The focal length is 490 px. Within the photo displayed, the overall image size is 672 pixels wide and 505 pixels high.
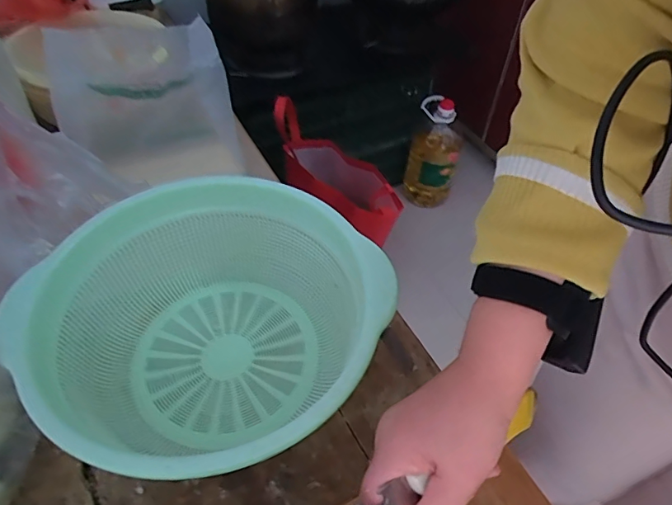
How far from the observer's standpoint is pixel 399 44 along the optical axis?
139.2 cm

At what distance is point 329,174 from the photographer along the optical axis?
1356mm

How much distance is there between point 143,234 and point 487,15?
145.1 cm

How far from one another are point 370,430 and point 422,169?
1206 millimetres

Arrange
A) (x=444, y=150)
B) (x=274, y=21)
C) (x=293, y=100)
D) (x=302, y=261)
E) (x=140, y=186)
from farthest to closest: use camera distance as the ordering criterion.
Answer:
(x=444, y=150) → (x=293, y=100) → (x=274, y=21) → (x=140, y=186) → (x=302, y=261)

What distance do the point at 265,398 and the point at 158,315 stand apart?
0.492 feet

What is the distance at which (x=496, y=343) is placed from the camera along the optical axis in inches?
11.72

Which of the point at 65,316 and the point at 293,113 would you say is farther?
the point at 293,113

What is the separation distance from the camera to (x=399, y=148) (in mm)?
1635

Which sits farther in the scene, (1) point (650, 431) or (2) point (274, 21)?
(2) point (274, 21)

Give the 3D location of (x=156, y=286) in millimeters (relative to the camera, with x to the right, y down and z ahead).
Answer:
(-189, 36, 523)

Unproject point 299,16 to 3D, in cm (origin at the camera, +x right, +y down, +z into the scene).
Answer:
(-8.9, -58.7, 122.3)

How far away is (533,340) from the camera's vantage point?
11.48 inches

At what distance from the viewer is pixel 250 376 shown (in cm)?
49.1

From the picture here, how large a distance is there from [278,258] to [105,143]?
469 millimetres

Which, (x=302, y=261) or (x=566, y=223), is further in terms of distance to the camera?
(x=302, y=261)

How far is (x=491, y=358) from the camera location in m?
0.297

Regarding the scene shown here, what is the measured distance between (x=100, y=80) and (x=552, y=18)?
62.3cm

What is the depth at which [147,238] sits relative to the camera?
50.2cm

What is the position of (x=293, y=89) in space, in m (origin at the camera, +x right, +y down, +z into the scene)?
(-0.103, -0.405, 1.223)

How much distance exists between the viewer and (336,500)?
42.5cm

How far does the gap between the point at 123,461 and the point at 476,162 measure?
1457 millimetres

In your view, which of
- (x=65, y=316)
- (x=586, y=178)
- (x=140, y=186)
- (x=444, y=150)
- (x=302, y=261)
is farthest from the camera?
(x=444, y=150)
